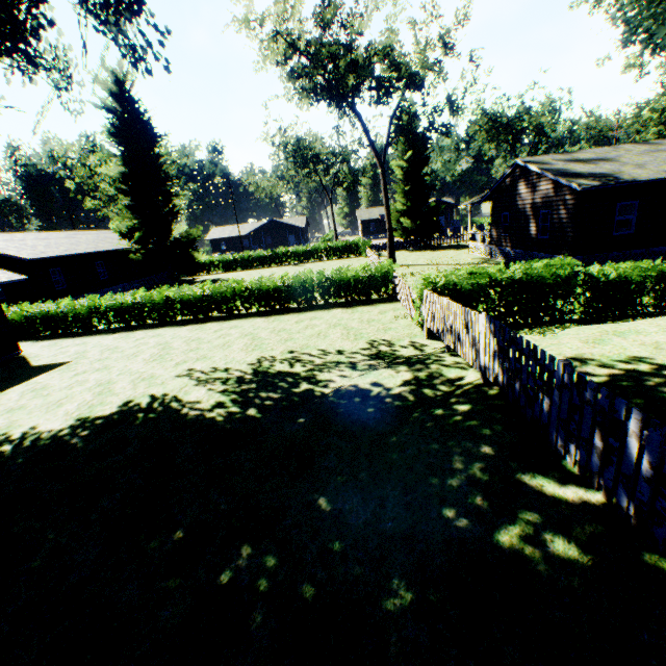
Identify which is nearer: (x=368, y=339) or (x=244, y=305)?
(x=368, y=339)

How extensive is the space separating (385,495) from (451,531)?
1.02 m

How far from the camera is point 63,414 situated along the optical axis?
31.3ft

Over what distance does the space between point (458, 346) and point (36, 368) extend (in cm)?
1657

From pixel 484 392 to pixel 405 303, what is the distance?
30.5 ft

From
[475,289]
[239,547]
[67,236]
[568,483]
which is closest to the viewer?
[568,483]

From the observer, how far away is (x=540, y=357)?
452 cm

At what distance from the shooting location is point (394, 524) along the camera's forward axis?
394 centimetres

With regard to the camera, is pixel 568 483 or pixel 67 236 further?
pixel 67 236

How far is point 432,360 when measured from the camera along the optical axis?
29.6ft

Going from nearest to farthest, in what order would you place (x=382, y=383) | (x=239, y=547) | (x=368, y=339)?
1. (x=239, y=547)
2. (x=382, y=383)
3. (x=368, y=339)

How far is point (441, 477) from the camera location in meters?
4.43

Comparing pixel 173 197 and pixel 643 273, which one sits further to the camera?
pixel 173 197

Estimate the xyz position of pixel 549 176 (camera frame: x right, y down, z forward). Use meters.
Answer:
(11.69, -8.44, 17.94)

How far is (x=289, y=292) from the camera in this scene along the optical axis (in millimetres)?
18203

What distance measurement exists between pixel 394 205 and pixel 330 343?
1353 inches

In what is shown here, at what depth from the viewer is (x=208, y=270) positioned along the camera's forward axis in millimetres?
43188

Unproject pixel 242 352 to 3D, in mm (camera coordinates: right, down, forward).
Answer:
(-3468, 742, 12828)

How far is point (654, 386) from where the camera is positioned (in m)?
5.30

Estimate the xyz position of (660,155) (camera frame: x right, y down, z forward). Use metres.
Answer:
(17.66, -9.57, 17.97)

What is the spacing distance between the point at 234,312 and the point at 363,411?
14554mm

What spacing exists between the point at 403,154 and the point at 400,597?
4336cm

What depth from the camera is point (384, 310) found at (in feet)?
52.9
